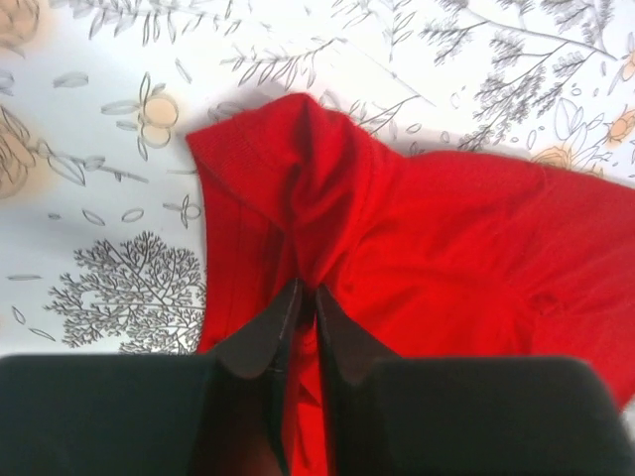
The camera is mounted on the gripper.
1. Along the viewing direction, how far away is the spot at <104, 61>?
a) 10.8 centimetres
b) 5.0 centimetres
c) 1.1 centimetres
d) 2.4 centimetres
a
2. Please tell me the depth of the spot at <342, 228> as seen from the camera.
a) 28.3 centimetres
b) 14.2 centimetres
b
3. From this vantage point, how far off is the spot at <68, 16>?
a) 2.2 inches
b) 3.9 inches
b
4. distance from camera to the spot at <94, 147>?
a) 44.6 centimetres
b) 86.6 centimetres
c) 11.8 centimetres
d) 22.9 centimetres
c
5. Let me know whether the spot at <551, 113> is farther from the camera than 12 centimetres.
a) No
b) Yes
b
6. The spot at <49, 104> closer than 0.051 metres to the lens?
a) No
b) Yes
a
